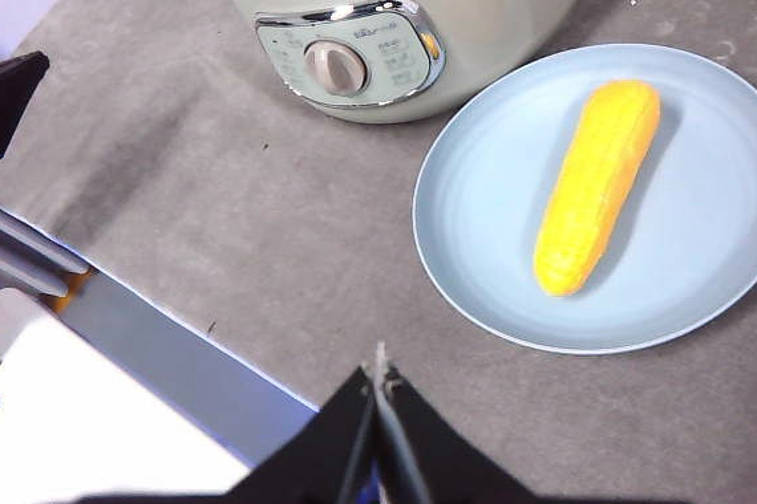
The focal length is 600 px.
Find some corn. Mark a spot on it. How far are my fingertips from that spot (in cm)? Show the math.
Where the fingertips would meet: pixel (376, 378), depth ~ 13.4 cm
Corn: pixel (619, 122), depth ~ 32.3 cm
Ahead = object depth - fingertip depth = 32.3 - 13.4 = 18.9 cm
Right of the fingertips ~ 13.0 cm
Down from the fingertips ~ -10.1 cm
Distance = sqrt(ahead**2 + right**2 + down**2) = sqrt(18.9**2 + 13.0**2 + (-10.1)**2) = 25.1 cm
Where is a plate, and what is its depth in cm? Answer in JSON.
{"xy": [701, 228], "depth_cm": 31.5}
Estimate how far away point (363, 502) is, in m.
0.11
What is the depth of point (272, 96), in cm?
51.4
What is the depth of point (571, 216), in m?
0.31
